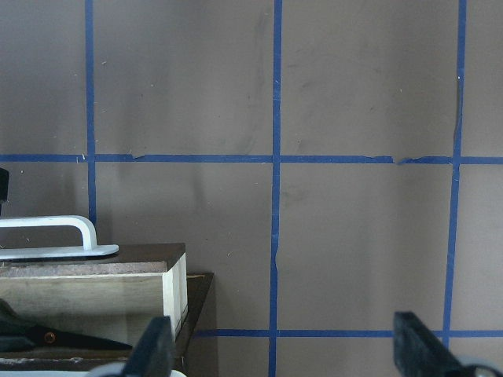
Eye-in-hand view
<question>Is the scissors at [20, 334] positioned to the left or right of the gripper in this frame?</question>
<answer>left</answer>
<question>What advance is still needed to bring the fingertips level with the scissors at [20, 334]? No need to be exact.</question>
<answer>17 cm</answer>
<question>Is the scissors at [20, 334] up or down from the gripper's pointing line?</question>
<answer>down</answer>
